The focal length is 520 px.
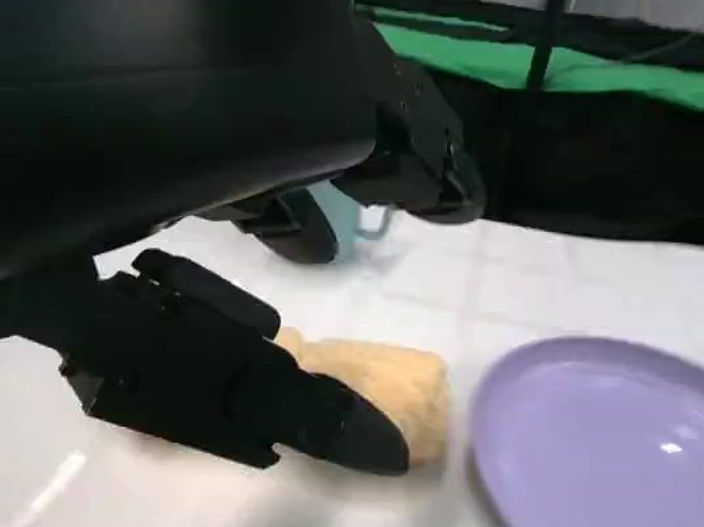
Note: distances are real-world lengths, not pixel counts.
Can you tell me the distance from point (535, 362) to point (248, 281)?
0.234 m

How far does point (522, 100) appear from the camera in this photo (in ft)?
2.418

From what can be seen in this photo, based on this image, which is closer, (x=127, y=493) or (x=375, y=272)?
(x=127, y=493)

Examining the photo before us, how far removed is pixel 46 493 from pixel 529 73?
732 millimetres

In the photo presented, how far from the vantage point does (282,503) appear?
258 millimetres

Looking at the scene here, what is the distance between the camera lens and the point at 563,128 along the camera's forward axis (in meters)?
0.773

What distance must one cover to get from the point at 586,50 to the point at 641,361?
0.742m

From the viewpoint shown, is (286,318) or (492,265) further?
(492,265)

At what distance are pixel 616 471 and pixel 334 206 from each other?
10.63 inches

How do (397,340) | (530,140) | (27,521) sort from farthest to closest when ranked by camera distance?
(530,140)
(397,340)
(27,521)

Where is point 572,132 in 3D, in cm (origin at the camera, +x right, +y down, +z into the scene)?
(33.5, -20.0, 77.5)

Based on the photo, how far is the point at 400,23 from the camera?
0.945 metres

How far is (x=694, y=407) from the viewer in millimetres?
314

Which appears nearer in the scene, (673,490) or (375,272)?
(673,490)

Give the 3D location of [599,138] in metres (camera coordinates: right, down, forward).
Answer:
(0.374, -0.190, 0.770)

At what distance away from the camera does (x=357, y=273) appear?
457 millimetres

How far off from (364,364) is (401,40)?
2.221ft

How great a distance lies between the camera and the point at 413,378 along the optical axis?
0.277m

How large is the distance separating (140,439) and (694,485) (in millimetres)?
307

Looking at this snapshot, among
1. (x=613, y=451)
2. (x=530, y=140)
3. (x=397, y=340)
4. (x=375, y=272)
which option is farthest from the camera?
(x=530, y=140)

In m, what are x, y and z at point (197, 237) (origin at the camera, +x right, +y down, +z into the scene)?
(-0.143, -0.024, 0.494)

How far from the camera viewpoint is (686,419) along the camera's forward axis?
0.309 metres

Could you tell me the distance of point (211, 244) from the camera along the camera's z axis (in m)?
0.484
